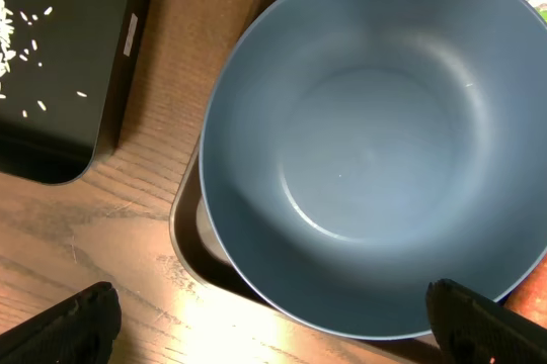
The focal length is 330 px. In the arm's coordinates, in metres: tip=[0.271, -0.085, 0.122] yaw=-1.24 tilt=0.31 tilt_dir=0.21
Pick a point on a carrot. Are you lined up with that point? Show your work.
Carrot: at (533, 301)
Where the gripper would land: (262, 208)
Offset right in the picture ≈ 0.180 m
Offset up in the picture ≈ -0.061 m
Picture right, in the arm's axes = (cos(yaw), sin(yaw)) = (cos(-1.24), sin(-1.24)) = (0.325, -0.946)
Picture up, in the arm's axes = (-sin(yaw), cos(yaw)) = (0.946, 0.325)
Move = offset right × picture right + offset up × picture up = 0.180 × (0.325, -0.946) + (-0.061) × (0.946, 0.325) = (0.001, -0.190) m
Goal = tip + move = (0.271, -0.085) + (0.001, -0.190) = (0.272, -0.275) m
Distance to move = √(0.001² + (-0.190)²) = 0.190 m
Lined up (within 0.02 m)? 0.190 ≥ 0.02, so no
